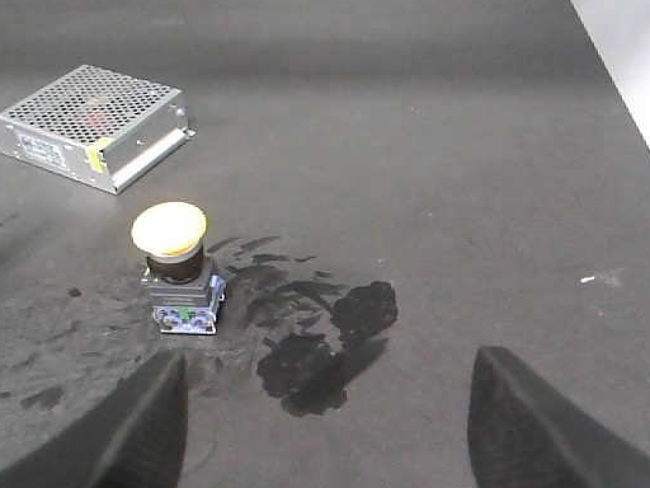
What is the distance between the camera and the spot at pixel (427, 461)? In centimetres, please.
30.8 centimetres
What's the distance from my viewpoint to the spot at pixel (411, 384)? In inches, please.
13.4 inches
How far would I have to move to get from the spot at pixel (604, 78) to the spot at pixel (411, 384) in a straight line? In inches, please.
15.4 inches
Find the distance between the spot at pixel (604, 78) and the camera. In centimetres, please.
57.9 centimetres
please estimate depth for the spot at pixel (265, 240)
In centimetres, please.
43.2 centimetres
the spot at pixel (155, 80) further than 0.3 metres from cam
yep
